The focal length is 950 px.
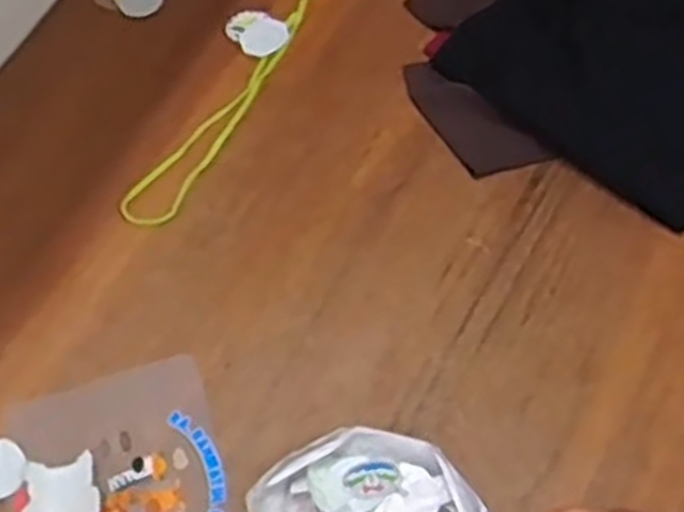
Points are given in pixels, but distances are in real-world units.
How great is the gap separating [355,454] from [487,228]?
283 millimetres

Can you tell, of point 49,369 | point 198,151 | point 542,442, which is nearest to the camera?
point 542,442

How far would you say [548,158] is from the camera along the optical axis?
1025 millimetres

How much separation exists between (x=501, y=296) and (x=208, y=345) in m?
0.294

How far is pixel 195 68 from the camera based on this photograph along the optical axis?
3.770 feet

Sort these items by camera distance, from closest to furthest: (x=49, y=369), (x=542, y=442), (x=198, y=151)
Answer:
1. (x=542, y=442)
2. (x=49, y=369)
3. (x=198, y=151)

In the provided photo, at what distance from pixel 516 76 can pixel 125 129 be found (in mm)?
446

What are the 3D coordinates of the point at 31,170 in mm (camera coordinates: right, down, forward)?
(-344, -94, 1092)

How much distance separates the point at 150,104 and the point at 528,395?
0.556 metres

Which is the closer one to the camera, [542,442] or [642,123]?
[542,442]

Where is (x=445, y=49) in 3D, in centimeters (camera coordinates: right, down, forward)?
(11.9, -23.4, 108.8)

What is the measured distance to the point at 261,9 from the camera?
3.876ft

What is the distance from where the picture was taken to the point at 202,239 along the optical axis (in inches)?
40.46

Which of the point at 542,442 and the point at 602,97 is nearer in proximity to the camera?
the point at 542,442

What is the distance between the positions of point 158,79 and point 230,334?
1.177 ft

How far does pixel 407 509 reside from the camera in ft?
2.687

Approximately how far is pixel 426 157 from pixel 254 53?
0.859 ft

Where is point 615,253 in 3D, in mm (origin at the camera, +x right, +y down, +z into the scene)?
(276, -2, 945)

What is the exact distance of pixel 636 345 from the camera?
0.897m

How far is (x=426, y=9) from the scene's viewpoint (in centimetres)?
114.0

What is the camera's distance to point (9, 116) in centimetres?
113.3

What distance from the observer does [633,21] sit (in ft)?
3.402

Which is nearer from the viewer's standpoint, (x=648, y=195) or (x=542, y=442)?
(x=542, y=442)
